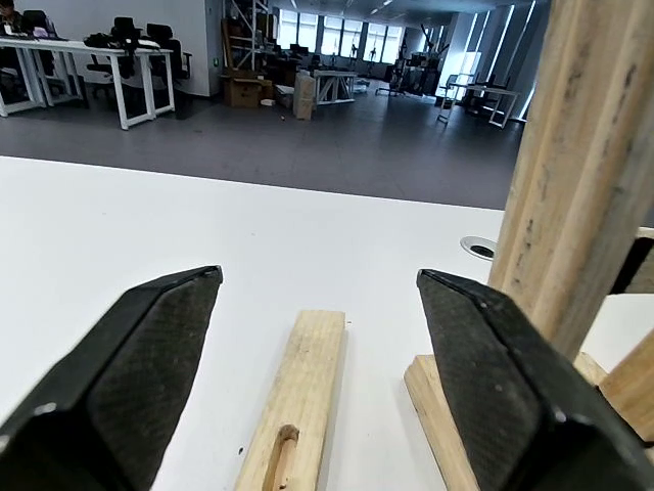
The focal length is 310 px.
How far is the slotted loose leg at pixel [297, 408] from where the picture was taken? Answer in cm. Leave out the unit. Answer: 16.7
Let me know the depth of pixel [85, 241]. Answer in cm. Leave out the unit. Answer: 30.3
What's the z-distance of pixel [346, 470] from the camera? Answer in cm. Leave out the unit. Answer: 16.7
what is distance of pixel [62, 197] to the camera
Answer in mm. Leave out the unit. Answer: 367
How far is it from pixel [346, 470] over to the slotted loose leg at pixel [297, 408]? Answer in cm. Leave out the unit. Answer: 4.2
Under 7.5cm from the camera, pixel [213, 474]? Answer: no
